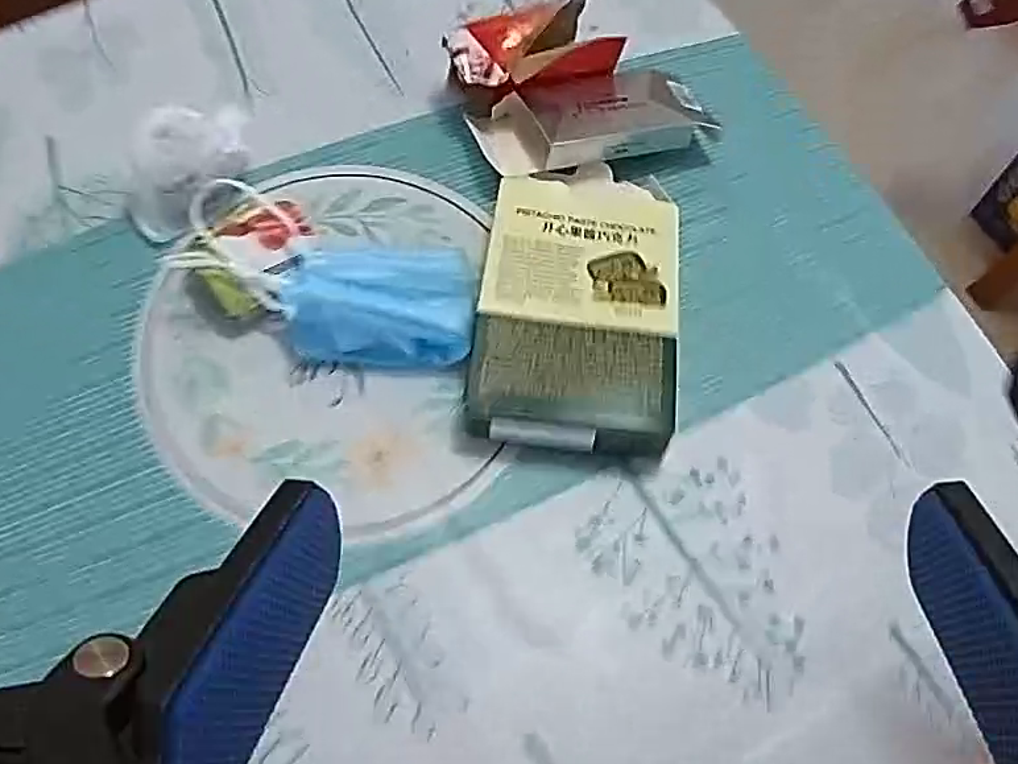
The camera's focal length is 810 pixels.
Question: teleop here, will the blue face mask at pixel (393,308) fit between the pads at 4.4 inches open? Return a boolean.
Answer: True

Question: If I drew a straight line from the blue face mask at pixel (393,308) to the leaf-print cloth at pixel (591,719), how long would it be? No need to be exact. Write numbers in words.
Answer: Eight inches

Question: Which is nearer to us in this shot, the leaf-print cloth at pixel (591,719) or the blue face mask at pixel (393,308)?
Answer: The leaf-print cloth

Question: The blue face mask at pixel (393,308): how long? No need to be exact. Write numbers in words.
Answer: Four inches

